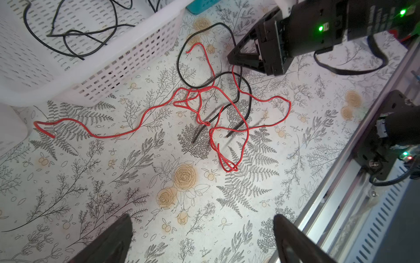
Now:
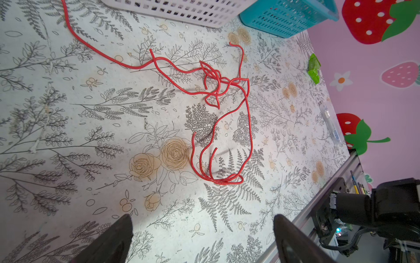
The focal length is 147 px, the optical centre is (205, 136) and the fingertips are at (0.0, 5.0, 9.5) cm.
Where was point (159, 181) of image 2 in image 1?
[181, 202]
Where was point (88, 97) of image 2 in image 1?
[114, 174]
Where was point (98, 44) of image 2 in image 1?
[102, 135]
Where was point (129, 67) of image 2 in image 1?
[126, 136]
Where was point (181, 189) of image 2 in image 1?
[199, 200]
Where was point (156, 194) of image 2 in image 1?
[182, 212]
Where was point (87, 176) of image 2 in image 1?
[136, 220]
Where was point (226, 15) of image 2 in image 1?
[172, 30]
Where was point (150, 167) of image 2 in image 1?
[170, 196]
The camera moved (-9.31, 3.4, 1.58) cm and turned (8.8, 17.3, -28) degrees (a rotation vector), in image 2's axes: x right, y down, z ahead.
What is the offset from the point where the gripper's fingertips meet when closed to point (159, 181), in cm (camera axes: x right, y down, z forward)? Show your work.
Same point in image 1: (181, 202)
Lens distortion: small
With the camera's turn undone = (181, 202) rotated by (-8.8, -17.3, 28) degrees = (86, 206)
Shift in x = 86 - 159 = -73 px
Pixels from centre = 86 - 205 = -119 px
Depth = (focal length * move right - pixels from centre * move ahead) / shift = (147 * (-9.31) - (-119) * 1.58) / (-73) = (-1368.57 - (-188.02)) / (-73) = -1180.55 / (-73) = 16.2 cm
Right of the camera ≈ -5.0 cm
Down from the camera ≈ 4.6 cm
From the fingertips = (right, down, depth) - fingertips = (-5.0, 4.6, 16.2) - (0.0, 5.0, 9.5) = (-5.0, -0.4, 6.7) cm
Between the fingers? no
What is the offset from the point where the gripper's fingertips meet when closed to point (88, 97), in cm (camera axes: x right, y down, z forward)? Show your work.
Same point in image 1: (114, 174)
Lens distortion: small
With the camera's turn undone = (114, 174) rotated by (-8.8, -17.3, 28) degrees = (14, 136)
Shift in x = 14 - 88 = -74 px
Pixels from centre = 14 - 205 = -191 px
Depth = (focal length * move right - pixels from centre * move ahead) / shift = (147 * (-9.31) - (-191) * 1.58) / (-74) = (-1368.57 - (-301.78)) / (-74) = -1066.79 / (-74) = 14.4 cm
Right of the camera ≈ -11.3 cm
Down from the camera ≈ -3.6 cm
From the fingertips = (right, down, depth) - fingertips = (-11.3, -3.6, 14.4) - (0.0, 5.0, 9.5) = (-11.3, -8.6, 4.9) cm
Between the fingers? no
